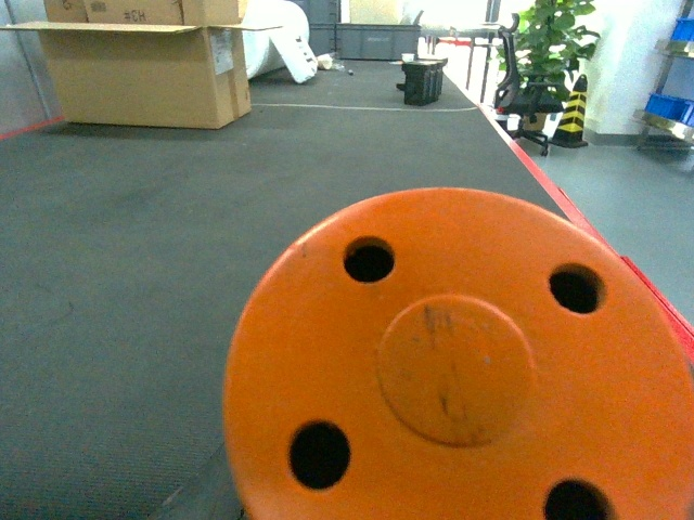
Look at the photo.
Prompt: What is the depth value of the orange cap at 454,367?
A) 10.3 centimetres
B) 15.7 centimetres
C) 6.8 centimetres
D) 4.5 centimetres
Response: C) 6.8 centimetres

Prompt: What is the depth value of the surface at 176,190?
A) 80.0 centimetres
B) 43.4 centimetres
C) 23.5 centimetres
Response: A) 80.0 centimetres

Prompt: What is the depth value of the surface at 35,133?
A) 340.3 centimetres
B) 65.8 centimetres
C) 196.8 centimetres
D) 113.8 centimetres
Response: D) 113.8 centimetres

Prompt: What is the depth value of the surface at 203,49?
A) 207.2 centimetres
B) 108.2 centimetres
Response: B) 108.2 centimetres

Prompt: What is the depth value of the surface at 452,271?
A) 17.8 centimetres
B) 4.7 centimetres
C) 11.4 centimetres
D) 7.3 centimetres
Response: D) 7.3 centimetres

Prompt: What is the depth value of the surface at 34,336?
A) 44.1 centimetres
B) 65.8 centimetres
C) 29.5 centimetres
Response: A) 44.1 centimetres

